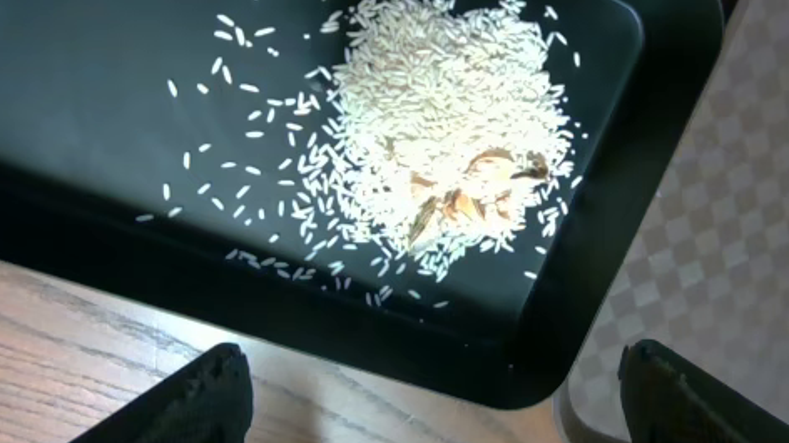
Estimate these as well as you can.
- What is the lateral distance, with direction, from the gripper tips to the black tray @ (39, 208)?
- 15.2 centimeters to the left
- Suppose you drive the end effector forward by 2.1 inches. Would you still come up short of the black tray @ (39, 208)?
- yes
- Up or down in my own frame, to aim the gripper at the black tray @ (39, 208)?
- down
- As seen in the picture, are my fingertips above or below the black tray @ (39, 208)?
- below
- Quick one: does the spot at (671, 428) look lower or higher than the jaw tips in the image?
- lower
